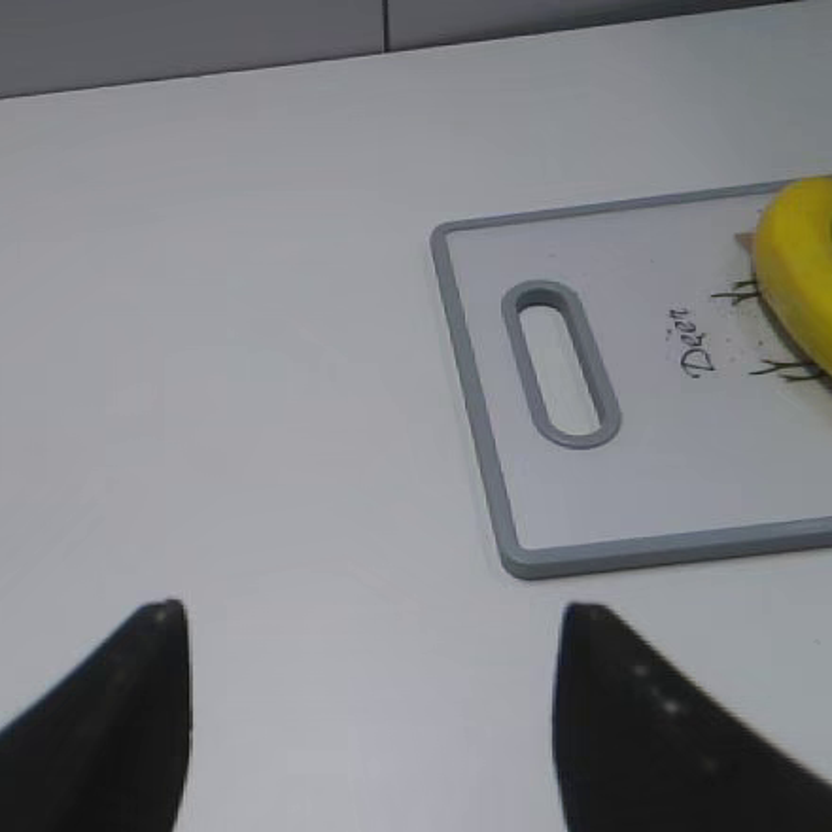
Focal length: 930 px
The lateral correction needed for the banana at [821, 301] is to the right.
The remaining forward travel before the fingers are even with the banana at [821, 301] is 31.4 centimeters.
